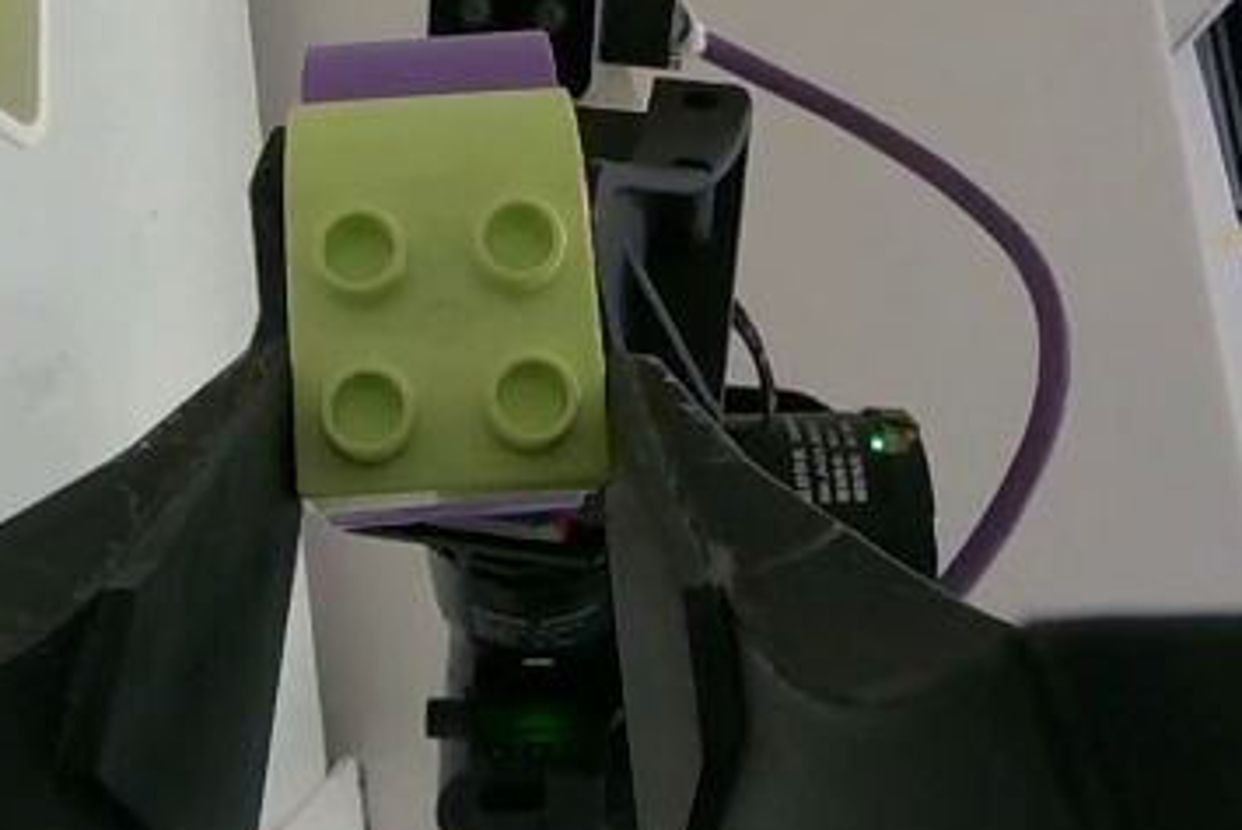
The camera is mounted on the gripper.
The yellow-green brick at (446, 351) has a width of 3.2 cm.
